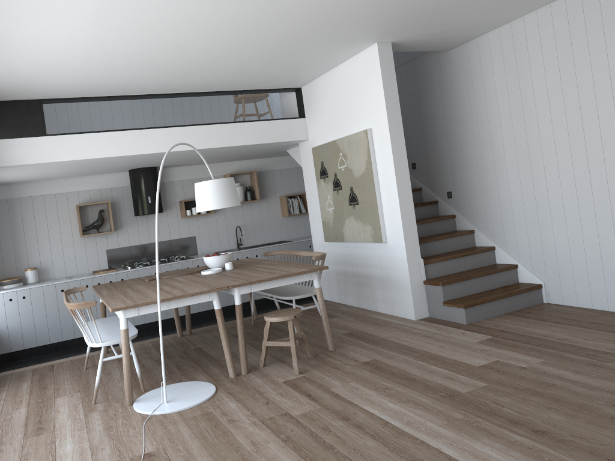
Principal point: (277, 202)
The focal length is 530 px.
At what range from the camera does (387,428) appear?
3019mm

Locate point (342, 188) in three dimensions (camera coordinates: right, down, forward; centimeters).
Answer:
(77, -16, 625)

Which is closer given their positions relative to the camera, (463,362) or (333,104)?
(463,362)

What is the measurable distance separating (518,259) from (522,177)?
0.88 metres

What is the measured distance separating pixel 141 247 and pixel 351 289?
3.31 m

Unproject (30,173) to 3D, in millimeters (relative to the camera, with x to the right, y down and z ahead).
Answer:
(-3001, -352, 6457)

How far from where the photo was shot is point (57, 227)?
7504 millimetres

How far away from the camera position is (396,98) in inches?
214

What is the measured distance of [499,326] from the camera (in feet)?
15.6

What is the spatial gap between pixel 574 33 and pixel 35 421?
5.48 m

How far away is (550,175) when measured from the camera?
5.12 m

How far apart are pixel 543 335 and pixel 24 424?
4.08 metres

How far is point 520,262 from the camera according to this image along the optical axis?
18.3 ft

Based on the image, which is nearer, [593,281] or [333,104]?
[593,281]

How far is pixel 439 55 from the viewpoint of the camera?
630 centimetres

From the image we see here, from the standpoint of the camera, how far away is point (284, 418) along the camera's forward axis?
3.37 meters

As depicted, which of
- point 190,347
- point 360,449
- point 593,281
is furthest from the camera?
point 190,347

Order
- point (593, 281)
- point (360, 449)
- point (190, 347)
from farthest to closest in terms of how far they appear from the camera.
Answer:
point (190, 347) → point (593, 281) → point (360, 449)

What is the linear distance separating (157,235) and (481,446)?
2.62 metres

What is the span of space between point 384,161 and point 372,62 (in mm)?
1032

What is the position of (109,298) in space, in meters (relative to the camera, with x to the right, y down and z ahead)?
(-1.46, 0.84, 4.62)

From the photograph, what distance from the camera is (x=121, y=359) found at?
543 centimetres

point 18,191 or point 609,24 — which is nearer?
point 609,24
